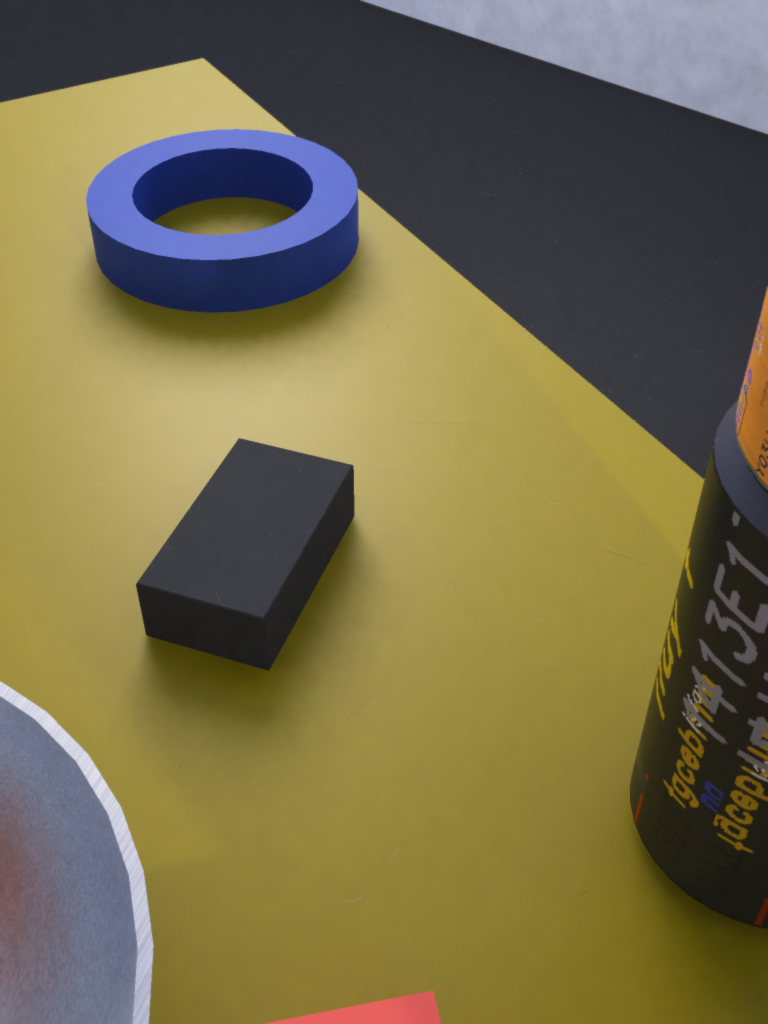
Q1. Verify: point (179, 104) has smaller depth from the camera than point (56, 754).
A1. No

Q2. How far does point (8, 710) lie from the point of view of this shot?
A2. Around 28 centimeters

Q3. If you measured straight from point (593, 364) to the block @ (248, 553) with a ruler, what would you get?
A3. Around 164 centimeters

Q4. What is the depth value of the block @ (248, 553)?
A4. Around 34 centimeters

Q5. Along the viewing direction, how far away is point (196, 539)?
A5. Around 35 centimeters

